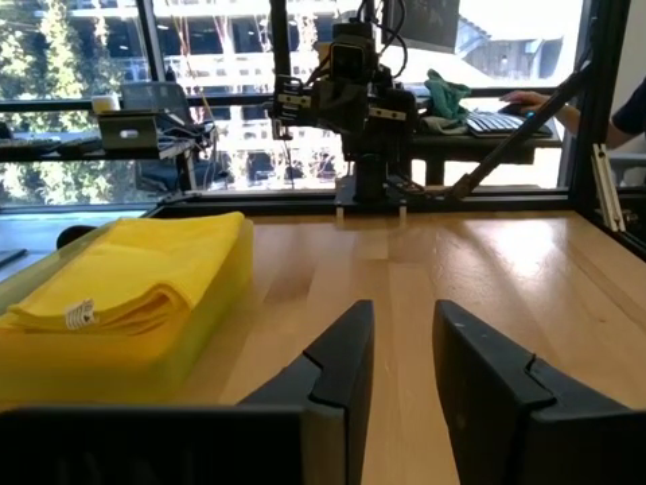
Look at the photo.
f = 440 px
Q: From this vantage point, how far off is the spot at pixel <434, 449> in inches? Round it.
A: 11
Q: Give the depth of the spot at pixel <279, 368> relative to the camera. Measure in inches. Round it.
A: 15
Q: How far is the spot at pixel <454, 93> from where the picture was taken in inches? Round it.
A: 46
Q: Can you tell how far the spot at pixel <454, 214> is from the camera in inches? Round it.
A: 29
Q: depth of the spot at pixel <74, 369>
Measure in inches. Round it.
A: 14
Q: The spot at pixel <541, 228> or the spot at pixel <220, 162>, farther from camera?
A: spot at pixel <220, 162>
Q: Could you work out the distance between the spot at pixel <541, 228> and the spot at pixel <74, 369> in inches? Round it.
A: 25
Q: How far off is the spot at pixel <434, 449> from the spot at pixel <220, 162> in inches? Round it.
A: 133
